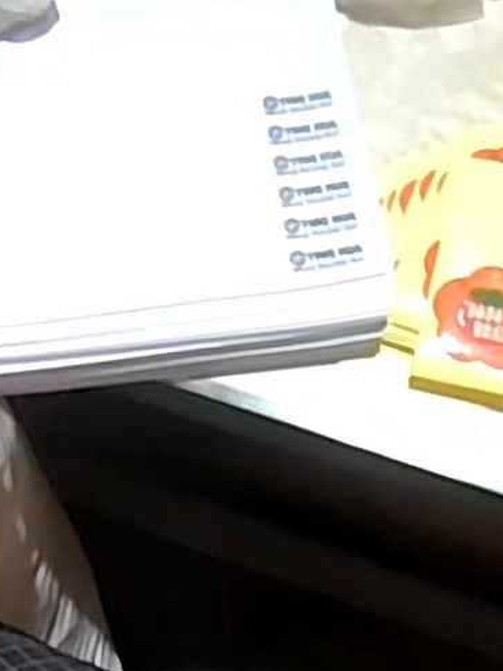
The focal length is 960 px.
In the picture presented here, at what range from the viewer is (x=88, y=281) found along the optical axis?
0.483 meters

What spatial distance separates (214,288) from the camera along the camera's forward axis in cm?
48.1

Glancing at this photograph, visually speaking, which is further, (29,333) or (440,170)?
(440,170)

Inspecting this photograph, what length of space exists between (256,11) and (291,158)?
99 mm

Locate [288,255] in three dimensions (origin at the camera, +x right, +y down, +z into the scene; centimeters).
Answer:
(1.8, -3.9, 48.3)

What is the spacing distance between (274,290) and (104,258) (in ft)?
0.289

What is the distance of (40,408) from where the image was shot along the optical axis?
90.7 centimetres

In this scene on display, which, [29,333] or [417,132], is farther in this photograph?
[417,132]

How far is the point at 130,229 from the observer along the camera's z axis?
0.497 meters

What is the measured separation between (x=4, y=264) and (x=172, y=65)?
14.8 centimetres

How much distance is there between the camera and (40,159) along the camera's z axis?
0.511m

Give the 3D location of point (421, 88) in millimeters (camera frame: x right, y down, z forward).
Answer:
(98, -141, 571)

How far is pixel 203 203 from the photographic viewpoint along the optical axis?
19.76 inches

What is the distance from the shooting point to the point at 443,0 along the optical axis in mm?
585

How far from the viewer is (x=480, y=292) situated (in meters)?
0.485

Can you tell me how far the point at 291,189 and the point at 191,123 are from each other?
0.068 m

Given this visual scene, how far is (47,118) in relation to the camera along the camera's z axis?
1.712 feet

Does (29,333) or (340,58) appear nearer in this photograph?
(29,333)

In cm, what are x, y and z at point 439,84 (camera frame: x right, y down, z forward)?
(10.8, -14.3, 57.1)

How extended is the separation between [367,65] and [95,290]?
0.223 m

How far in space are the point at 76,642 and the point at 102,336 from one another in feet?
1.088
